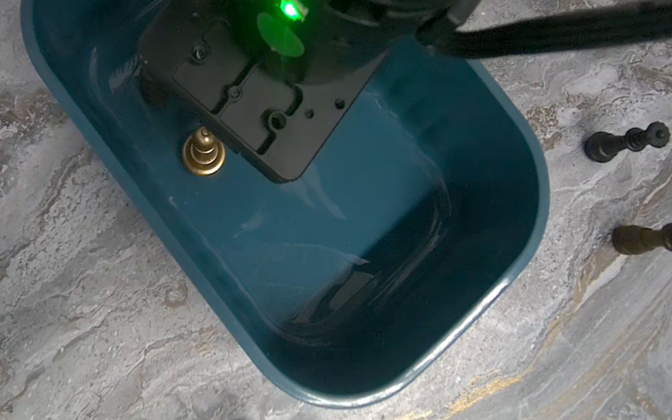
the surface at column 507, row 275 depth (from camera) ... 21 centimeters
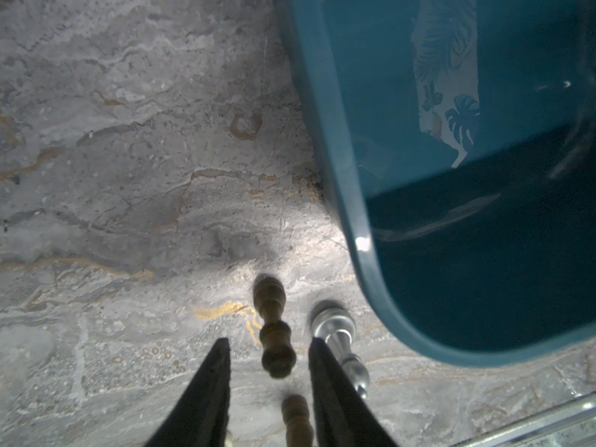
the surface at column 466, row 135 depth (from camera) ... 13 centimeters
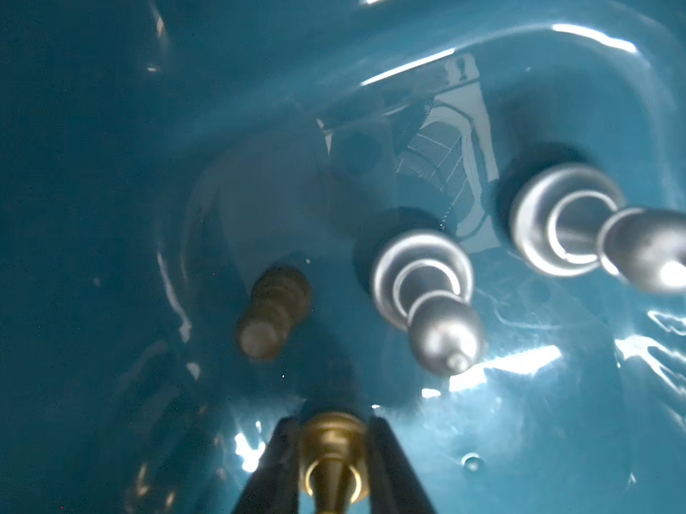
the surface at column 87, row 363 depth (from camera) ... 8 centimeters
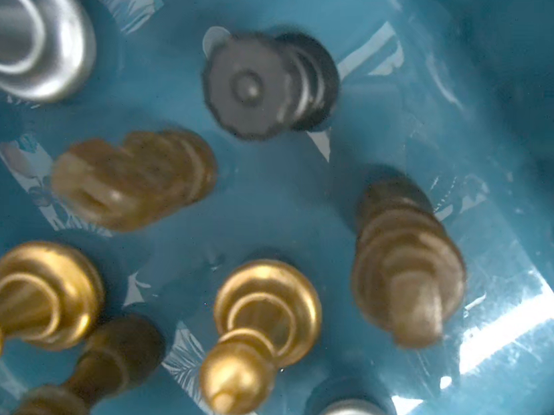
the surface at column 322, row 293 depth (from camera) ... 11 centimeters
